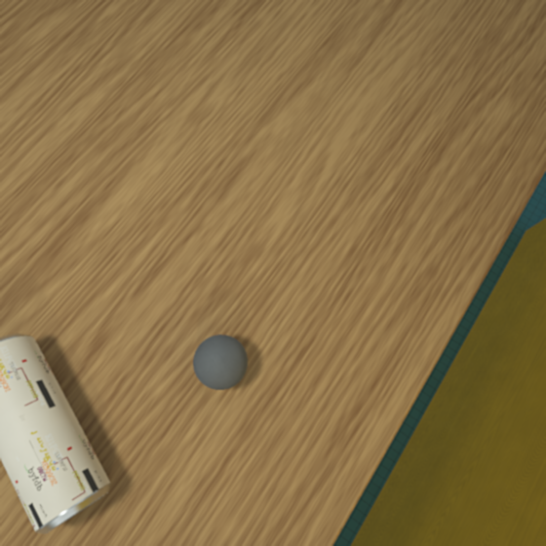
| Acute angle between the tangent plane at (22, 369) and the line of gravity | 50 degrees |
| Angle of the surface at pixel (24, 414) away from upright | 75 degrees |
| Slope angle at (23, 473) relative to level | 22 degrees |
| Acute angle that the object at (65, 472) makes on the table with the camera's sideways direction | 57 degrees |
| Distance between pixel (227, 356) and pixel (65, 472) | 5 inches |
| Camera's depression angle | 73 degrees |
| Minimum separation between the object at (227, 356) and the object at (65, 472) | 4 inches |
